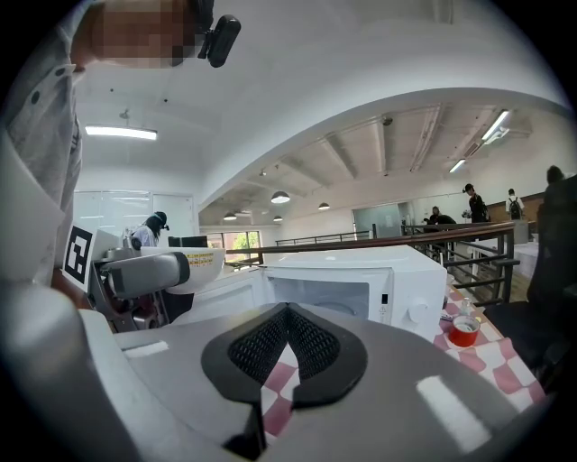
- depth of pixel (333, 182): 563 centimeters
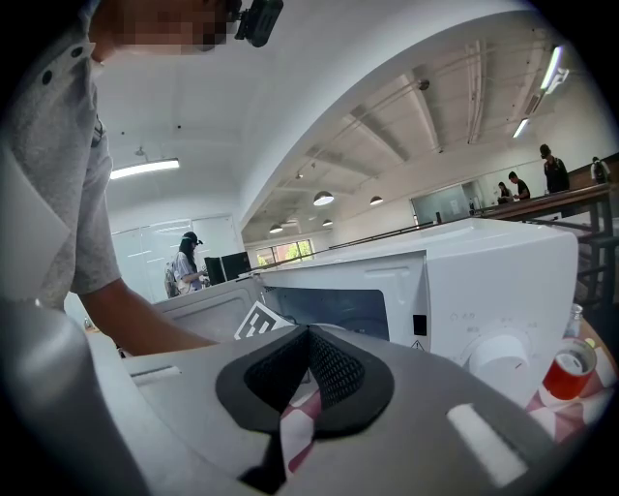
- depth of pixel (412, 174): 433 centimeters
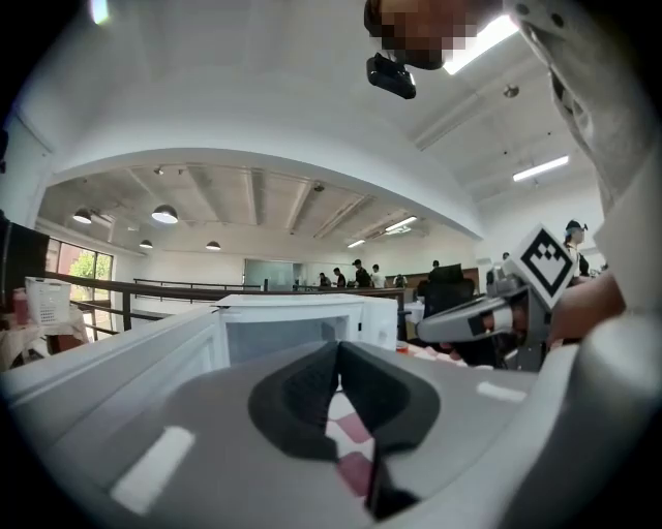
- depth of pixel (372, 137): 175 centimeters
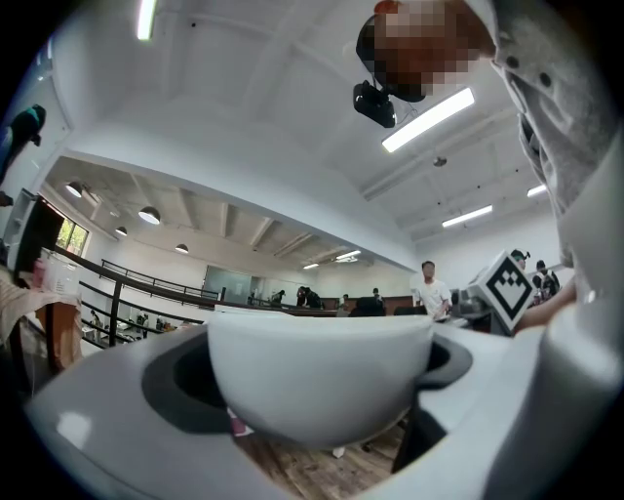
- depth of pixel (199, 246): 499 centimeters
